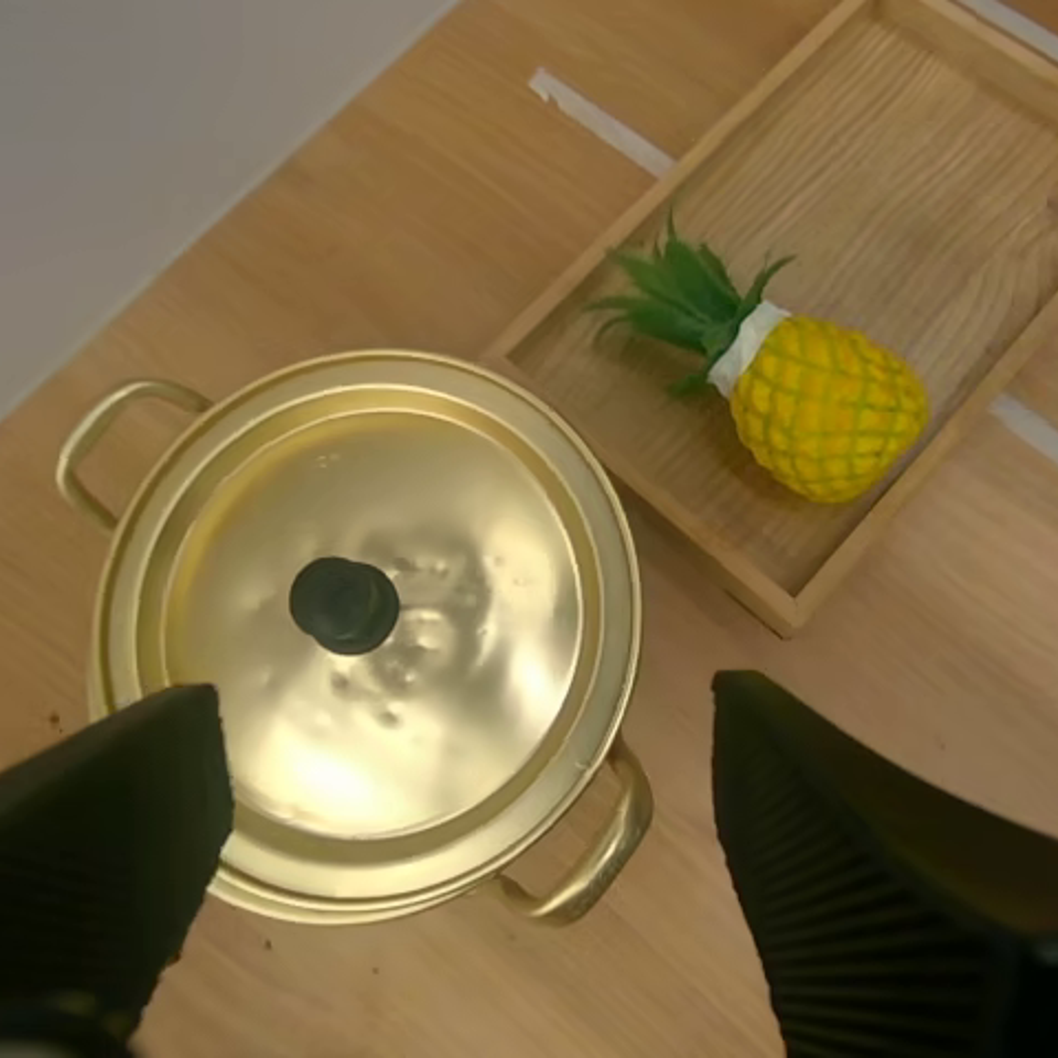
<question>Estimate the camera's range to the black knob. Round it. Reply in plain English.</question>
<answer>0.23 m from the camera.</answer>
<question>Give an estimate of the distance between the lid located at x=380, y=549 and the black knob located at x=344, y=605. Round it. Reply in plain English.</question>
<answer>About 0.03 m.</answer>
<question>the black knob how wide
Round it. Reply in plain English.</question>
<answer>0.03 m or so.</answer>
